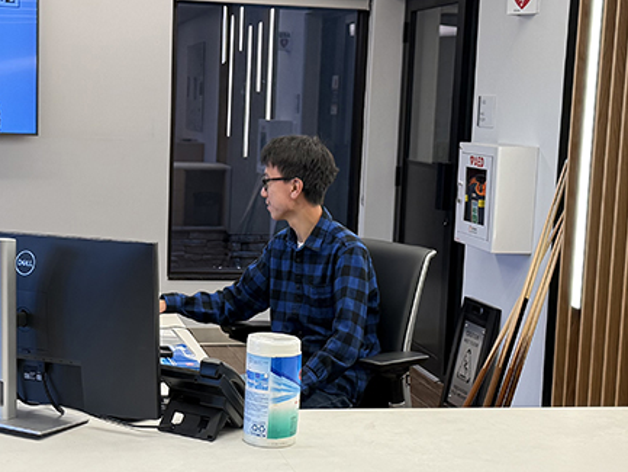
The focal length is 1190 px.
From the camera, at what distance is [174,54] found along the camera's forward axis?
263 inches

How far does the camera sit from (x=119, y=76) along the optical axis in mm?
6544

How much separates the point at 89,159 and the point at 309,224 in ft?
11.7

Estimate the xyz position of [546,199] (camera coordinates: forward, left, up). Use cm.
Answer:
(481, -92, 14)

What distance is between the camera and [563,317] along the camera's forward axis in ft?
13.1

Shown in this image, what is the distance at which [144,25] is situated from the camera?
6.52 m

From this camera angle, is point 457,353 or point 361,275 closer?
point 361,275

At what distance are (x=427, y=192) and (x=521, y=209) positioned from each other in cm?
143

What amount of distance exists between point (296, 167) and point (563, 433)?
3.80 ft

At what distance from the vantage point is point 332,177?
3.28 m

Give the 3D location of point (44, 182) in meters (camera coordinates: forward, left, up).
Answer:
(6.53, 1.50, 0.30)

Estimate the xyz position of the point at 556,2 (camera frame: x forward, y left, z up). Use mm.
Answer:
(4691, -937, 906)

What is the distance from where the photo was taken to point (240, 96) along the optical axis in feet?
22.7

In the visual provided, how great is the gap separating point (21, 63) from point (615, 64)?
3.62 m

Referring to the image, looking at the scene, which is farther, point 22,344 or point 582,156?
point 582,156

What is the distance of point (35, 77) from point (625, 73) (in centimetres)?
364

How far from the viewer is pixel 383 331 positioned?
136 inches

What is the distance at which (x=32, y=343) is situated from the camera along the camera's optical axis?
2.33 meters

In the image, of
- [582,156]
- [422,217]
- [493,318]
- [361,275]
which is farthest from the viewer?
[422,217]

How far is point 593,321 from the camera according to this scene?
383 cm

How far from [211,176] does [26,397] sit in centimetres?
466

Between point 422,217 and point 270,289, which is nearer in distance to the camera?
point 270,289

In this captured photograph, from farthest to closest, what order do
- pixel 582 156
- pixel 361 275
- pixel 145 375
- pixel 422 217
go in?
pixel 422 217 > pixel 582 156 > pixel 361 275 > pixel 145 375
